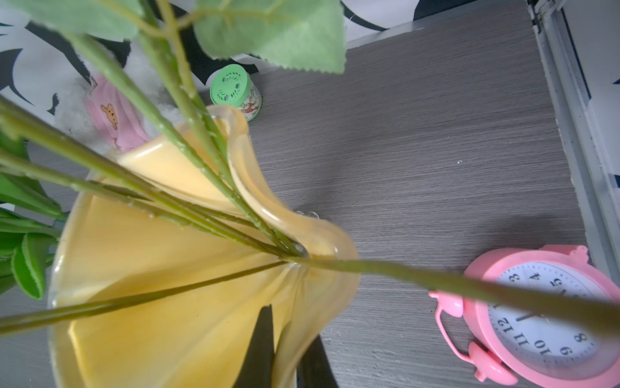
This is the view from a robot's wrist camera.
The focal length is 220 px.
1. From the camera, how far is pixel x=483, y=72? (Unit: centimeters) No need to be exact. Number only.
27
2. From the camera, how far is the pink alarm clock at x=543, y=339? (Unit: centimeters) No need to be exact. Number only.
19
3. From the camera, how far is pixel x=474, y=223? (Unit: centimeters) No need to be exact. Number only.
24
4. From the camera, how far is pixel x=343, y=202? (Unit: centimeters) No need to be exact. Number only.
30
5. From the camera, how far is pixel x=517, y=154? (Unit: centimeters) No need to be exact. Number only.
24
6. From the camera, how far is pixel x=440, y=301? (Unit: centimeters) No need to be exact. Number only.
23
